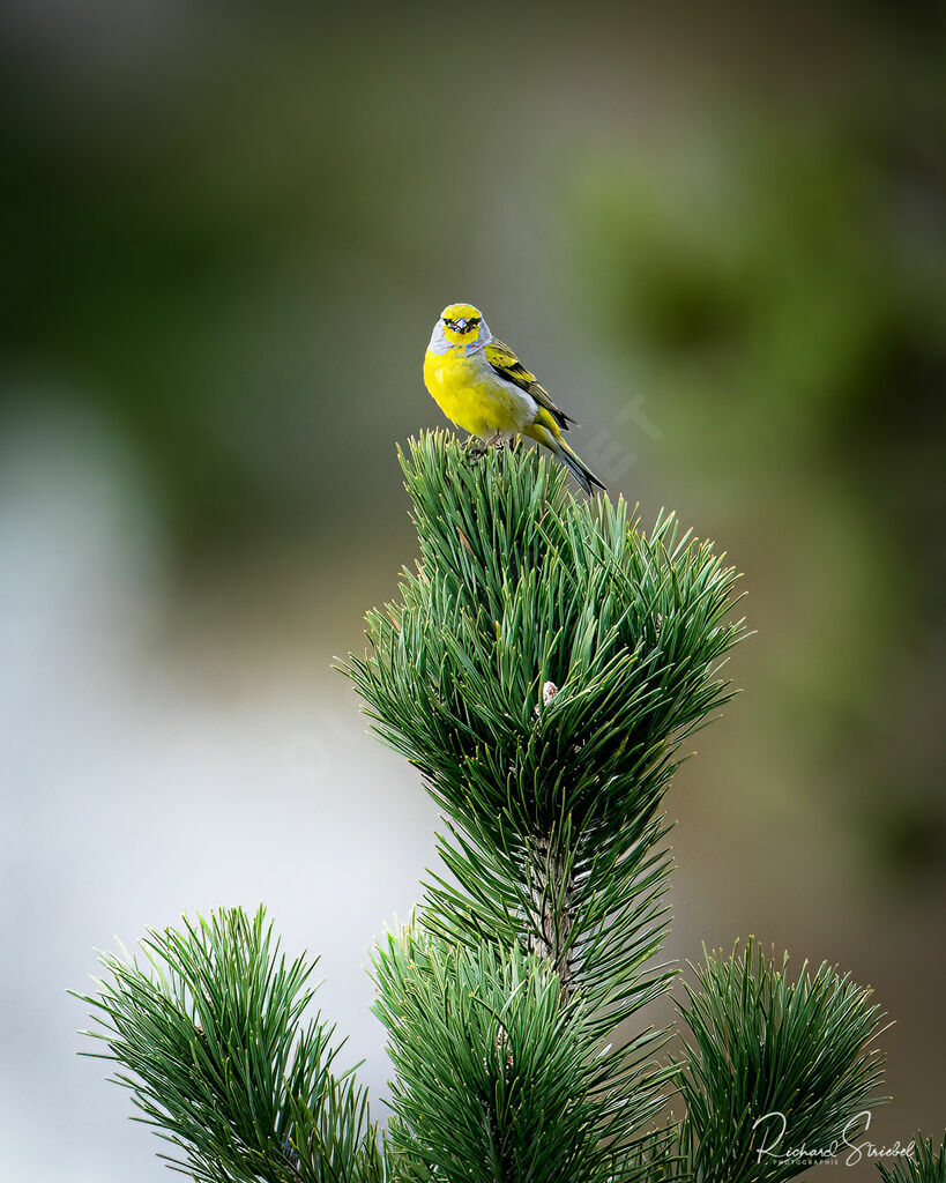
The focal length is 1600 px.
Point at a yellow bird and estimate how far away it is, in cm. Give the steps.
Location: (492, 389)
Edge pixels: (433, 333), (603, 486)
Size in the image = sqrt((603 - 433)^2 + (486 - 333)^2) = 229 px
True size ≈ 10.5 cm
Distance = focal length * true size / size in the image = 1600 * 10.5 / 229 = 73.4 cm
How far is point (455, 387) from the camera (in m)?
0.726
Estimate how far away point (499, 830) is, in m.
0.522
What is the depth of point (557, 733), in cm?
51.0
